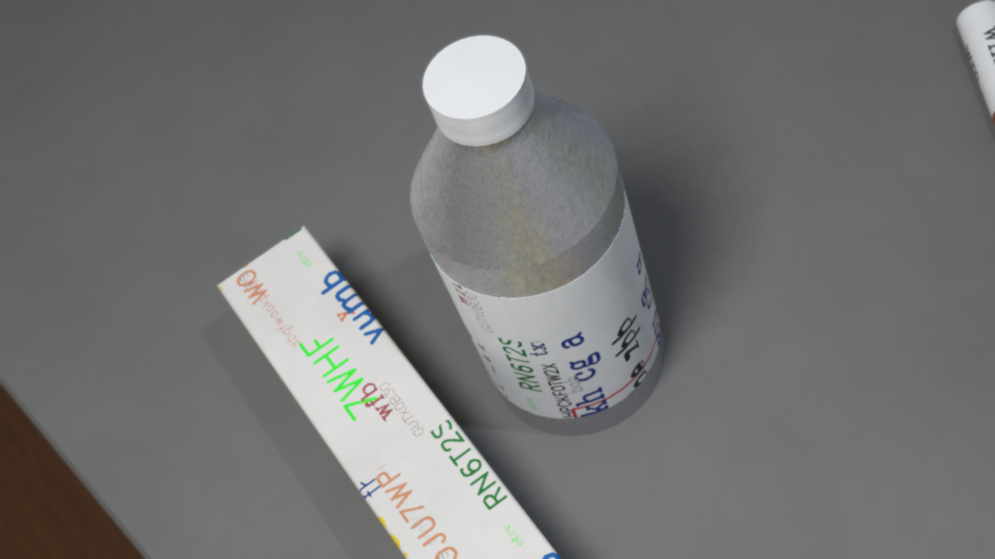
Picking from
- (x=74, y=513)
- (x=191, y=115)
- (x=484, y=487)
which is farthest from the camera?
(x=74, y=513)

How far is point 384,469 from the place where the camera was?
0.498m

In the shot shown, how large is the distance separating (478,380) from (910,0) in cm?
24.2

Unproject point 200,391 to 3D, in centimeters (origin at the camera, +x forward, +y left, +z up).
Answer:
(58.5, 11.9, -4.5)

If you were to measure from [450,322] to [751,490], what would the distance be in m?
0.138

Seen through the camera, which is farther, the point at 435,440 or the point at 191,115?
the point at 191,115

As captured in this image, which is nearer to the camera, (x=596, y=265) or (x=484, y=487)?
(x=596, y=265)

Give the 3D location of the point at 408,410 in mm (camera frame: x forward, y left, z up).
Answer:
(507, 31, -46)

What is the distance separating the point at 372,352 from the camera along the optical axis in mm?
523

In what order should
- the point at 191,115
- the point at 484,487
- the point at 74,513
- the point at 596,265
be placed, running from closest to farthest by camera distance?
1. the point at 596,265
2. the point at 484,487
3. the point at 191,115
4. the point at 74,513

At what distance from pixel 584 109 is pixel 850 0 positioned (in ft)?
0.396

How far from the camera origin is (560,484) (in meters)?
0.529

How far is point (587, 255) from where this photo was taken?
448 millimetres

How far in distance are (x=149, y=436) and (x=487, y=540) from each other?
17.2cm

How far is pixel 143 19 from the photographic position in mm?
705

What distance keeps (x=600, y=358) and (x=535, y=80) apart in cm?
17.7

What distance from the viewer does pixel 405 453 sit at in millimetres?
499

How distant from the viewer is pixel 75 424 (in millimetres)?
590

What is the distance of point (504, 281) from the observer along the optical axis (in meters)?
0.446

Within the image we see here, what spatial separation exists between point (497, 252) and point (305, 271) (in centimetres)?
13.2

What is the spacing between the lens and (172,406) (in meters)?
0.584

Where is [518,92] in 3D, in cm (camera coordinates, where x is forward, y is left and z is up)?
(40.8, -0.6, 5.3)

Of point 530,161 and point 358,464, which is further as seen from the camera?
point 358,464
